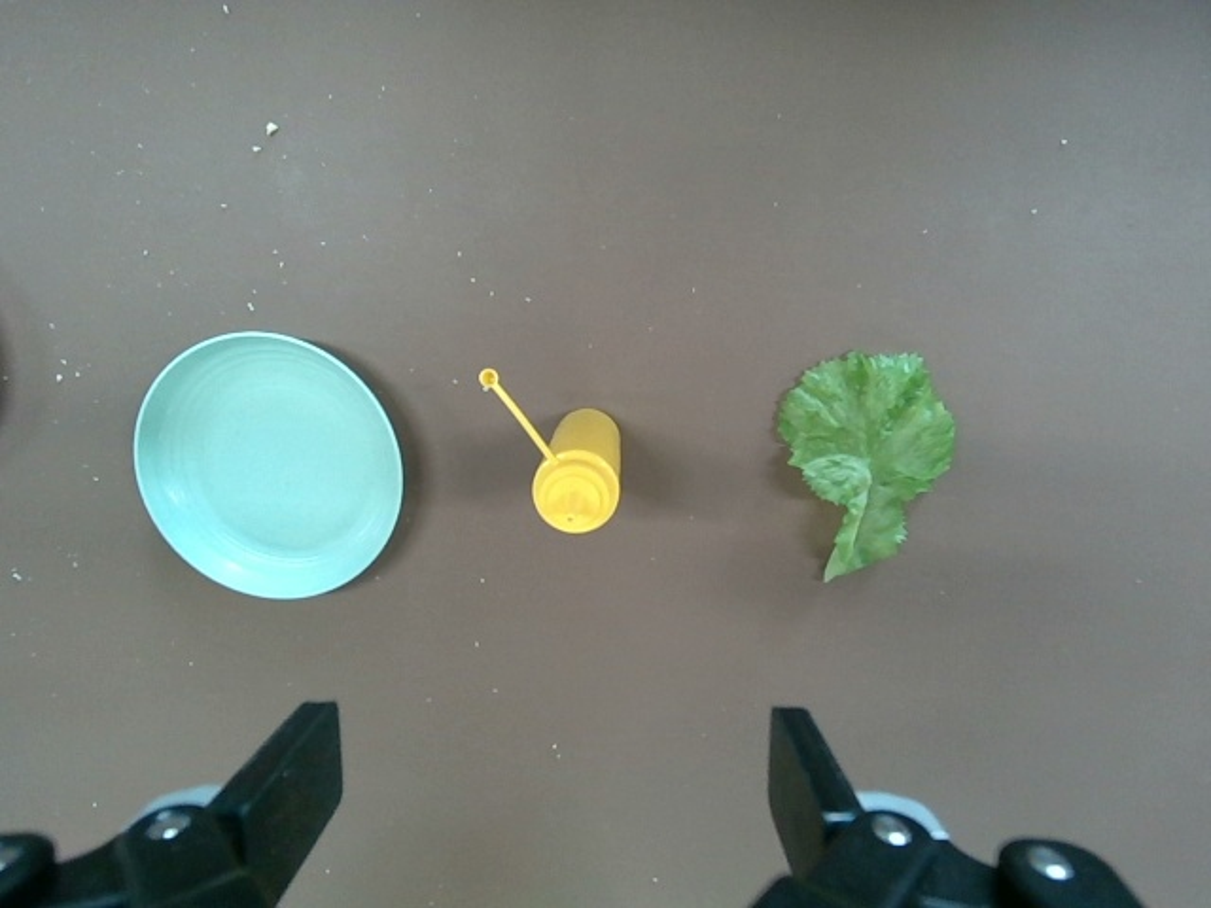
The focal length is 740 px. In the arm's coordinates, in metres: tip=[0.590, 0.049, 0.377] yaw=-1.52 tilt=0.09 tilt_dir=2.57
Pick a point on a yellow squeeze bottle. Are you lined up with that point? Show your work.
Yellow squeeze bottle: pixel (578, 490)
Going straight down, the gripper lands at: (608, 485)
Gap right in the picture ≈ -0.016 m
Gap up in the picture ≈ -0.002 m
Picture right, in the arm's axes = (cos(yaw), sin(yaw)) = (cos(-1.52), sin(-1.52)) = (0.051, -0.999)
Picture up, in the arm's axes = (-sin(yaw), cos(yaw)) = (0.999, 0.051)
Move = gap right * picture right + gap up * picture up = -0.016 * (0.051, -0.999) + (-0.002) * (0.999, 0.051) = (-0.003, 0.016) m
New position = tip + move = (0.590, 0.049) + (-0.003, 0.016) = (0.587, 0.065) m
Length of the move = sqrt((-0.003)^2 + 0.016^2) = 0.016 m
Lined up (within 0.02 m)? 0.016 < 0.02, so yes
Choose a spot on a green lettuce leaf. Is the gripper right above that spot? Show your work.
Green lettuce leaf: pixel (863, 424)
Going straight down, the gripper lands at: (608, 485)
Gap right in the picture ≈ 0.175 m
Gap up in the picture ≈ 0.011 m
Picture right, in the arm's axes = (cos(yaw), sin(yaw)) = (cos(-1.52), sin(-1.52)) = (0.051, -0.999)
Picture up, in the arm's axes = (-sin(yaw), cos(yaw)) = (0.999, 0.051)
Move = gap right * picture right + gap up * picture up = 0.175 * (0.051, -0.999) + 0.011 * (0.999, 0.051) = (0.020, -0.174) m
New position = tip + move = (0.590, 0.049) + (0.020, -0.174) = (0.610, -0.125) m
Length of the move = sqrt(0.020^2 + (-0.174)^2) = 0.175 m
Lined up (within 0.02 m)? 0.175 >= 0.02, so no
